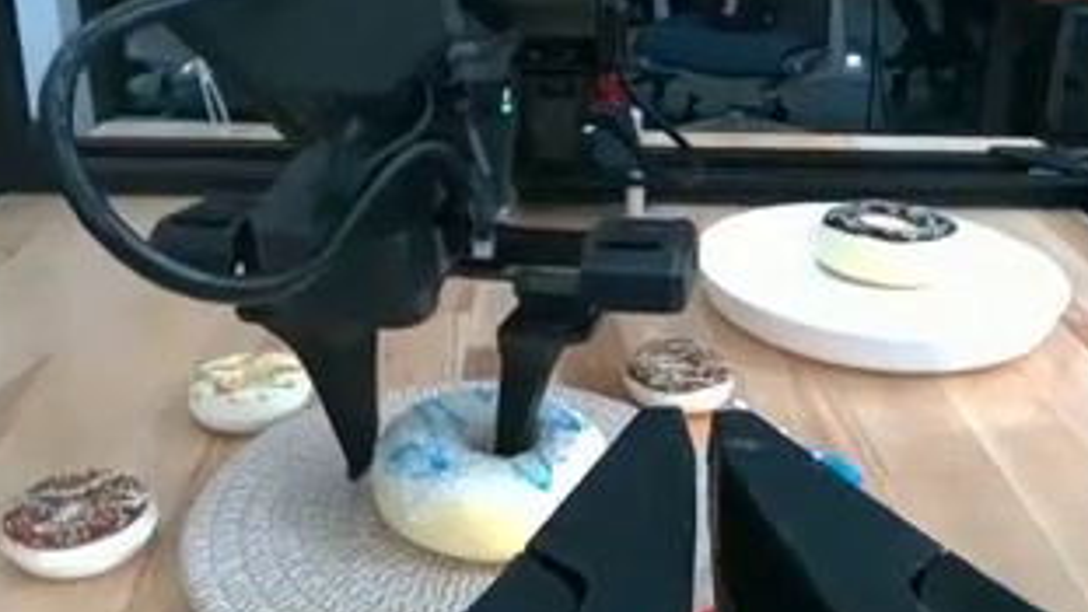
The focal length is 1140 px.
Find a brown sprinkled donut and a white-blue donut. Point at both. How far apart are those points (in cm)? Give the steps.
Brown sprinkled donut: at (78, 505), depth ≈ 39.0 cm
White-blue donut: at (467, 501), depth ≈ 37.2 cm
Offset across the image ≈ 13.7 cm
Depth offset = 39.0 − 37.2 = 1.8 cm
Straight-line distance = √(offset across the image² + depth offset²) = √(13.7² + 1.8²) = 13.8 cm
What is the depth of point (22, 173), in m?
0.741
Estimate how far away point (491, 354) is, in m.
0.544
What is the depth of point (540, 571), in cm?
7.2
